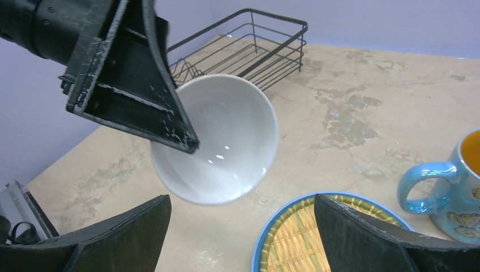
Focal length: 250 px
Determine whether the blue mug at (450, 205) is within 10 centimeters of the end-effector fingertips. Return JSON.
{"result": false}
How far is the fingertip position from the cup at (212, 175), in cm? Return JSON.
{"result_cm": 8.0}
